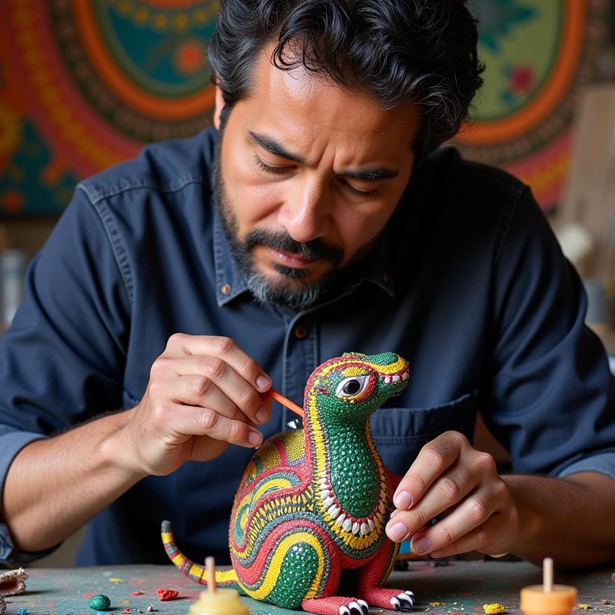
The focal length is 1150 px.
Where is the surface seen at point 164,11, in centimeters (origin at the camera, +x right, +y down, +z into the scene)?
(-50, -104, 401)

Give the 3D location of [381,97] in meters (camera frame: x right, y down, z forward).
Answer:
(0.08, -0.23, 1.29)

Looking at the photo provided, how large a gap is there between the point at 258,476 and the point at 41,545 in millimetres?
355

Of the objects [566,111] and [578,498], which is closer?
[578,498]

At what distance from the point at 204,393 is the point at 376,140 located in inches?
14.2

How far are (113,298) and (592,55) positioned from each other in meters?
2.94

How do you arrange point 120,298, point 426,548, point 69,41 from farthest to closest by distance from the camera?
point 69,41, point 120,298, point 426,548

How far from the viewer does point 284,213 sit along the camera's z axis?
1321 millimetres

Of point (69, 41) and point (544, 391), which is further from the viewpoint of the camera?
point (69, 41)

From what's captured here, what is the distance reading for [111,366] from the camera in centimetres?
154

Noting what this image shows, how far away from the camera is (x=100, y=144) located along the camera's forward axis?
402 centimetres

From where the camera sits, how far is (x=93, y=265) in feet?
5.01

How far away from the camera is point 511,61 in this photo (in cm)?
401

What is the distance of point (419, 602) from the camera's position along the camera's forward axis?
1.20 m

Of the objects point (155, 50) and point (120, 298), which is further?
point (155, 50)

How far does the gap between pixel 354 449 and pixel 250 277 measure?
1.09 feet

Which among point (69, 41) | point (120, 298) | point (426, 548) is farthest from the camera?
point (69, 41)

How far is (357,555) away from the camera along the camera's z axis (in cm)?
116

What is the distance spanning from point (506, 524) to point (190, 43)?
3.10 m

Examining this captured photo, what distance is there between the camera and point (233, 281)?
4.97 feet

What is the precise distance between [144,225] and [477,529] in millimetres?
623

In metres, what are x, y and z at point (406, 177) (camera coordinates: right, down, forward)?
(0.12, -0.16, 1.40)

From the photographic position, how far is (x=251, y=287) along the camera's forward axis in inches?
56.3
